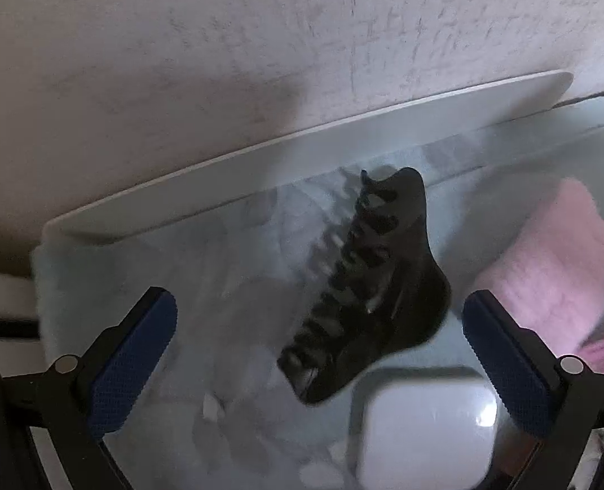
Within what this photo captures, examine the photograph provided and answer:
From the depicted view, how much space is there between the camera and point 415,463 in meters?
0.152

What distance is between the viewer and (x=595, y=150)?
7.46 inches

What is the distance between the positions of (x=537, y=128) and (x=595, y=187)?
0.064m

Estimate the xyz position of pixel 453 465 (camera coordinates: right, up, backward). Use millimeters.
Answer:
(80, -123, -148)

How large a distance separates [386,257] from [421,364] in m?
0.066

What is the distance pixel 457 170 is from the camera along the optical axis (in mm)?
199

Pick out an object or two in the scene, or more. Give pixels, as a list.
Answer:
- pale blue floral cloth [230, 255]
- white rounded case [426, 435]
- folded pink towel [555, 263]

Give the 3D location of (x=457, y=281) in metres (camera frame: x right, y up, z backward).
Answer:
(0.087, -0.022, -0.182)

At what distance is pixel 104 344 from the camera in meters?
0.079

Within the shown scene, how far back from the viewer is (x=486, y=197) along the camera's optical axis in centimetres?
19.4

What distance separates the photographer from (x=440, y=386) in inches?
6.42

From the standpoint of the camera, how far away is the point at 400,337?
159 millimetres

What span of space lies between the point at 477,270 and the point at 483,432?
94 mm

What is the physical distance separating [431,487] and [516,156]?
0.700 ft

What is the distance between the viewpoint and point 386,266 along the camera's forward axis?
0.515 ft
